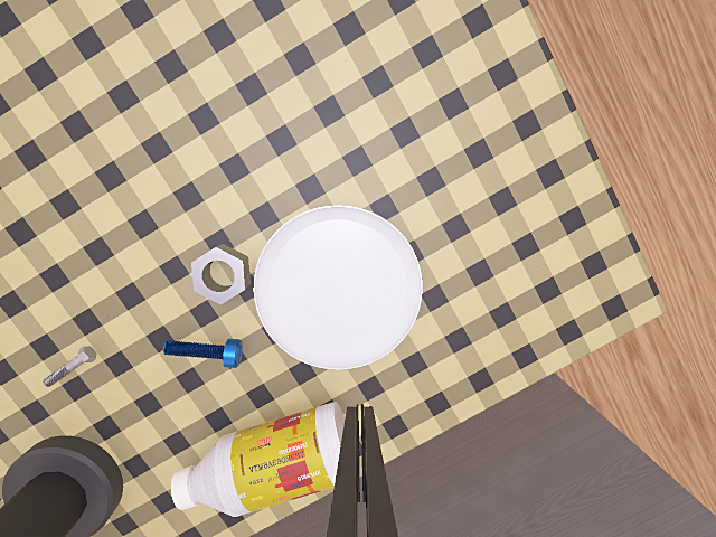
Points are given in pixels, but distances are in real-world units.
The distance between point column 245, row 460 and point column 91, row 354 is 15.3 centimetres.
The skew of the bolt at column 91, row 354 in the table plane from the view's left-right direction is 35°.
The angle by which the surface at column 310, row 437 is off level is 47°.
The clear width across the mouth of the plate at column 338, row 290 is 13.1 centimetres.
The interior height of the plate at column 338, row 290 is 0.8 centimetres.
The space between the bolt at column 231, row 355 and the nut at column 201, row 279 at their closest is 3.1 centimetres.
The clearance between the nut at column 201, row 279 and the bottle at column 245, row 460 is 10.2 centimetres.
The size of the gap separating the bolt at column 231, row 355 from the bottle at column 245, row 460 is 5.0 centimetres.
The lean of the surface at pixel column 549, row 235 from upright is 90°.
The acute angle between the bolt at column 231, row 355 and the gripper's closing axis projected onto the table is 7°.
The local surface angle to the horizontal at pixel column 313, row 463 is 13°.
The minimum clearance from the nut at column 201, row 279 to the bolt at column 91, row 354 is 10.5 centimetres.
